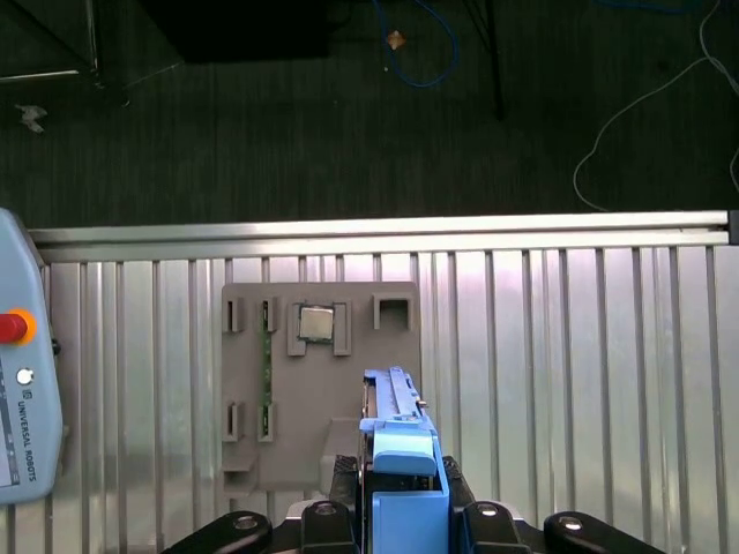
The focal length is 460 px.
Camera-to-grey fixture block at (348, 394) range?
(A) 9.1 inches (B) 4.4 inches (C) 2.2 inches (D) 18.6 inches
D
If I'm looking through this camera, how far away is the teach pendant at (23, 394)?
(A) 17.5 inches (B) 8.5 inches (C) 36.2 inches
A
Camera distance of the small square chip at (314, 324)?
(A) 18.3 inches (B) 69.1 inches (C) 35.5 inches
A
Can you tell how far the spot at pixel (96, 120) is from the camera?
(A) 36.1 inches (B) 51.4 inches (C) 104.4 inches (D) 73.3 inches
B
